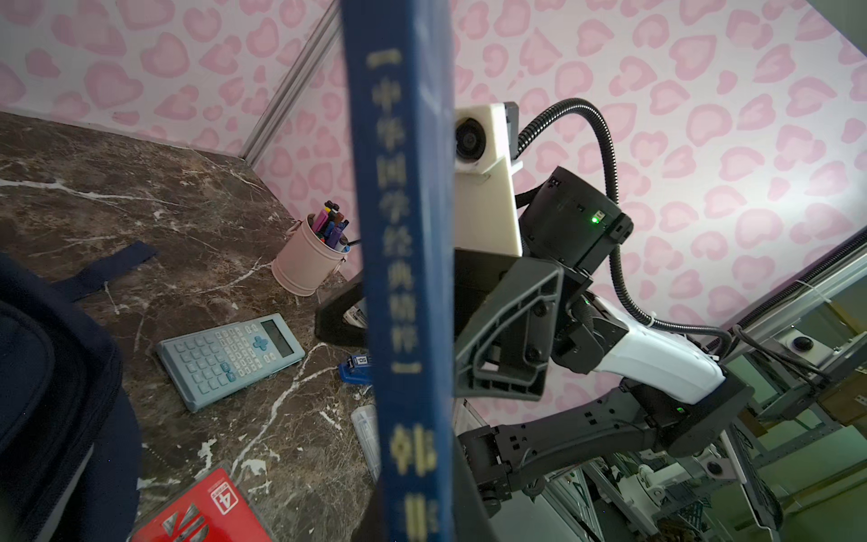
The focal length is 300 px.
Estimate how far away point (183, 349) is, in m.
0.338
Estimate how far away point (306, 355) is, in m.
0.484
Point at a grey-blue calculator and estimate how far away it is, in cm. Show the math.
Pixel: (229, 357)
Edges: (172, 379), (286, 323)
Size in the image = √((286 − 172)² + (379 − 323)²) = 127 px
True size ≈ 15.7 cm
Distance from the camera = focal length × true size / size in the image = 300 × 15.7 / 127 = 37.1 cm
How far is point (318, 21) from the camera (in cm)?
66.0
